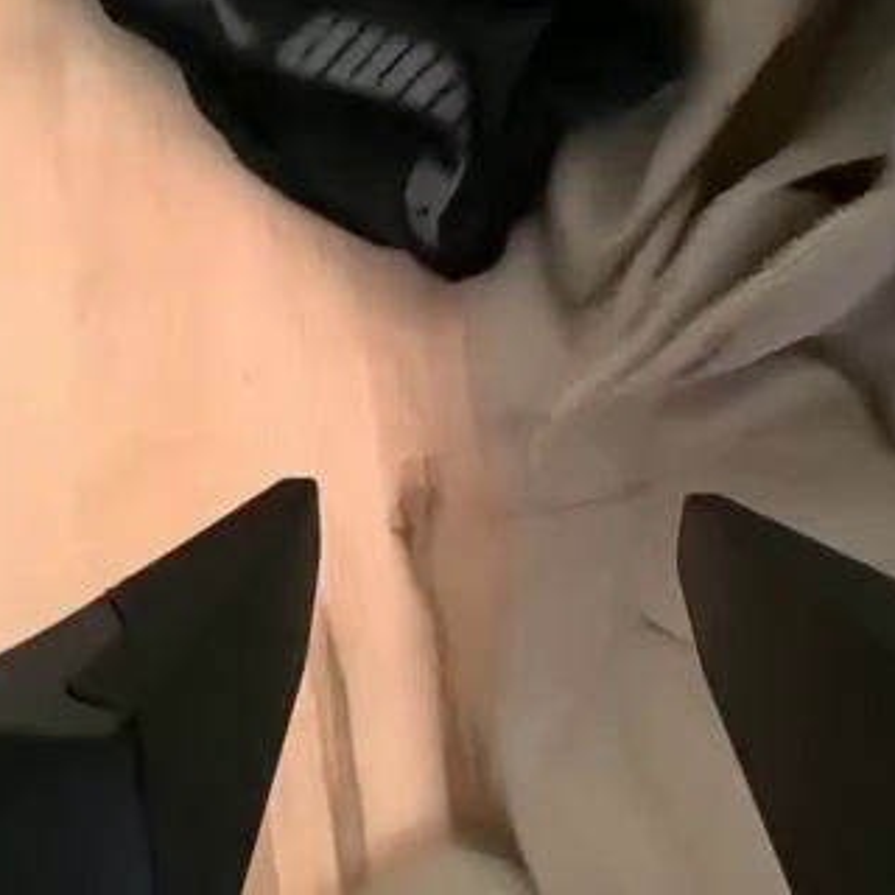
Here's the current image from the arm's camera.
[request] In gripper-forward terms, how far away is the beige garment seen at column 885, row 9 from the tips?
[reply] around 16cm
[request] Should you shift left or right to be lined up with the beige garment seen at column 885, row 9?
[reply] right
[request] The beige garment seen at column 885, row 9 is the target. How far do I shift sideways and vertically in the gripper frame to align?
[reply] right by 11cm, up by 7cm
